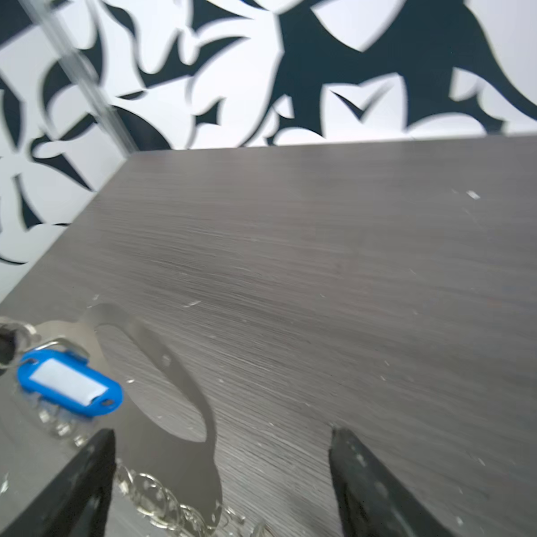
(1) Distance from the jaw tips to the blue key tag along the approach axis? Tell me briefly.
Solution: 32 millimeters along the approach axis.
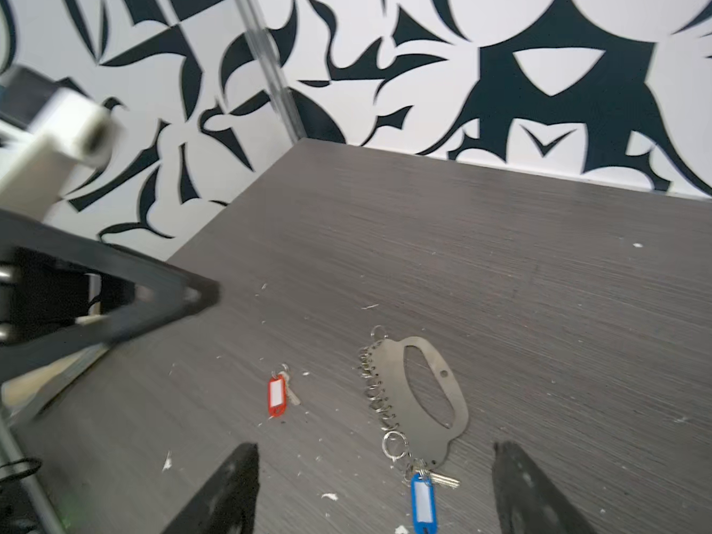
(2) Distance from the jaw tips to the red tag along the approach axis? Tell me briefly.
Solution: 272 millimeters along the approach axis.
